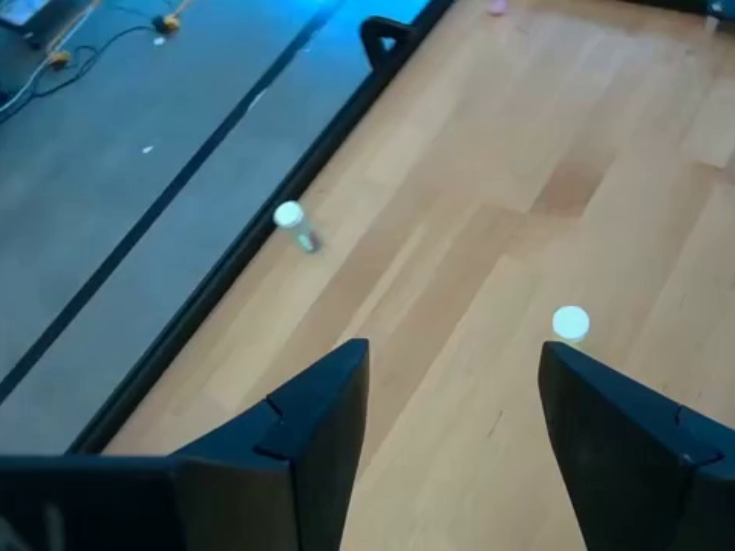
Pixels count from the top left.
Estimate the distance from the camera to the spot at pixel (377, 433). Answer in a sentence. In camera coordinates, the spot at pixel (377, 433) has a depth of 43.3 cm.
Let me know the depth of the bottle at (570, 320). Answer in a sentence. In this image, the depth of the bottle at (570, 320) is roughly 35.9 cm.
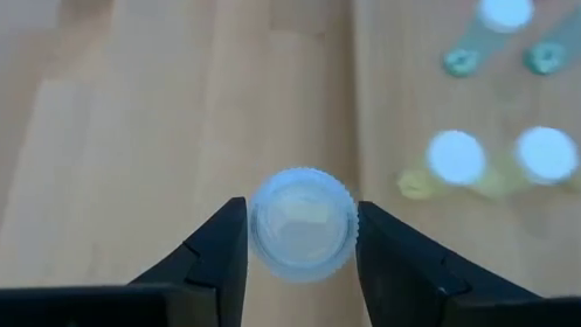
Estimate the distance from the camera to the spot at pixel (102, 137). Answer in a sentence. In camera coordinates, the spot at pixel (102, 137) has a depth of 29.3 cm.
Let me know the depth of the spot at pixel (448, 104). Answer in a sentence. In this image, the depth of the spot at pixel (448, 104) is roughly 26.1 cm.
